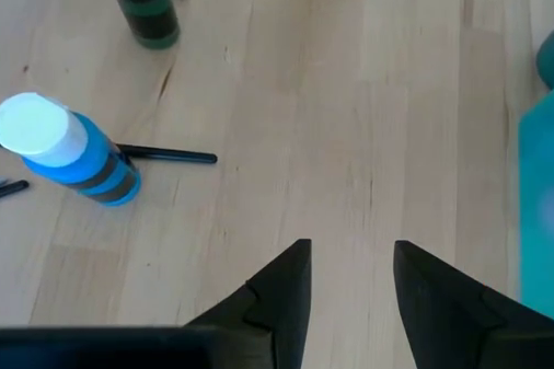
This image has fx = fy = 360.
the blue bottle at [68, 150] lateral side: Left.
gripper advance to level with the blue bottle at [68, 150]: 5.5 centimeters.
